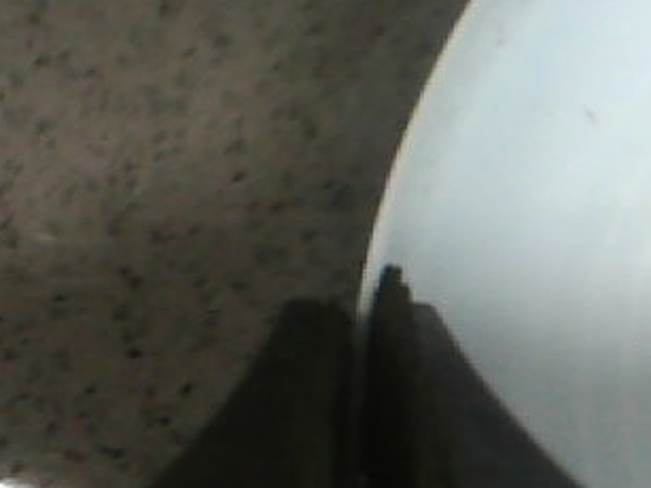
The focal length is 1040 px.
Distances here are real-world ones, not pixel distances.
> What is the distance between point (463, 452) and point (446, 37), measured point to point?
approx 94mm
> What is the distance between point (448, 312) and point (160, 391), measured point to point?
approx 46mm
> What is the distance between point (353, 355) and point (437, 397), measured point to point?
approx 22mm
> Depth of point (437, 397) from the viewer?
Depth: 98mm.
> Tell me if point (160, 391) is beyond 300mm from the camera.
no
